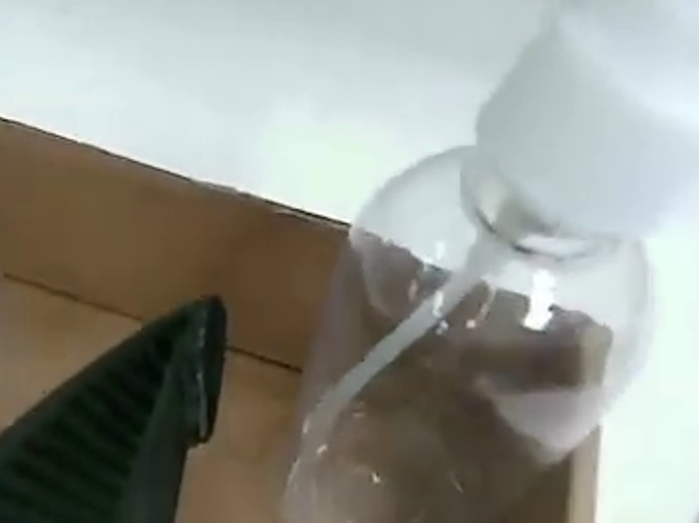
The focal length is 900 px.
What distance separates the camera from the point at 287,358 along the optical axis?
0.243 meters

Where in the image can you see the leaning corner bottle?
(468, 362)

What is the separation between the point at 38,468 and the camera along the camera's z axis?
9.5 centimetres

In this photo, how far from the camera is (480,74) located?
34.5cm

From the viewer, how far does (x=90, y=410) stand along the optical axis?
105 millimetres

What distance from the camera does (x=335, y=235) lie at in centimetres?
21.1

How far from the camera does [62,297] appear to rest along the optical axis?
0.247 meters

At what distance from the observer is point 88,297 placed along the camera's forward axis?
0.245 meters

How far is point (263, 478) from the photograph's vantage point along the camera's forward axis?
22.8 centimetres
